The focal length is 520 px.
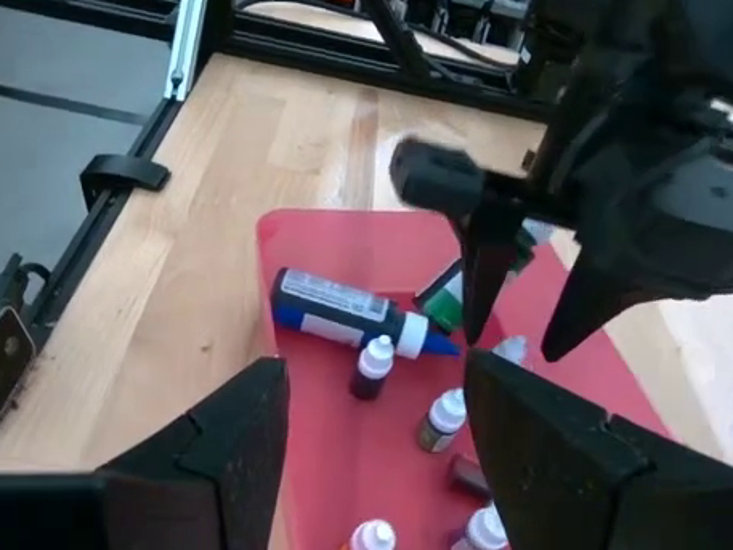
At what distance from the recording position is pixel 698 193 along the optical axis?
18.5 cm

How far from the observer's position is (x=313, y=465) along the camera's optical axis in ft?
0.881

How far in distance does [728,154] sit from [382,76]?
412 mm

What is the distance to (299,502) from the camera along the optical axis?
0.254 m

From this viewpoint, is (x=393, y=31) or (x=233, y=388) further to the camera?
(x=393, y=31)

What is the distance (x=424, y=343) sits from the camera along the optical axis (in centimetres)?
31.7

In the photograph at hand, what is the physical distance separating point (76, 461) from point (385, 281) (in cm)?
21.0

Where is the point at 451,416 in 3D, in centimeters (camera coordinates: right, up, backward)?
(4.2, -7.1, -26.4)

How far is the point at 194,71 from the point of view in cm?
49.8

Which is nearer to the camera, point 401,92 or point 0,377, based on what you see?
point 0,377

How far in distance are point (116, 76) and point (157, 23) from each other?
1.577 metres

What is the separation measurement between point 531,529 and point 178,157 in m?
0.399

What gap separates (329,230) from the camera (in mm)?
314

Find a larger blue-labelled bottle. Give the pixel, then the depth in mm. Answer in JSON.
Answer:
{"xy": [334, 303], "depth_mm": 300}

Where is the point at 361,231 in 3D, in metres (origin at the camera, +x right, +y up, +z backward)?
(-0.004, 0.026, -0.320)

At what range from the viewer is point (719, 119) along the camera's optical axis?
20.7 centimetres

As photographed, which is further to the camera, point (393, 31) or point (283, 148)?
point (393, 31)

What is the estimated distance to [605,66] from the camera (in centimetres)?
21.1
